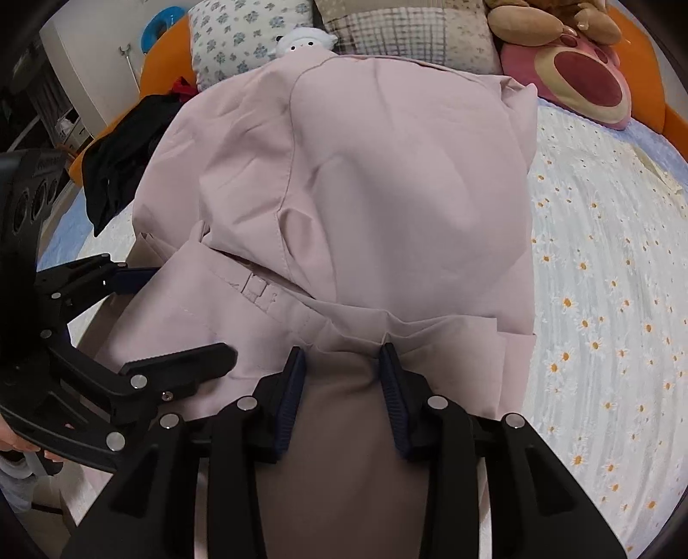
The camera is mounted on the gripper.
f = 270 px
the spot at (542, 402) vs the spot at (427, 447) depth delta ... 41 millimetres
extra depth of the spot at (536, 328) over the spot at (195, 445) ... 68 millimetres
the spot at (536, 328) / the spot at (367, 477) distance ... 131 millimetres
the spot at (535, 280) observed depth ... 147 millimetres
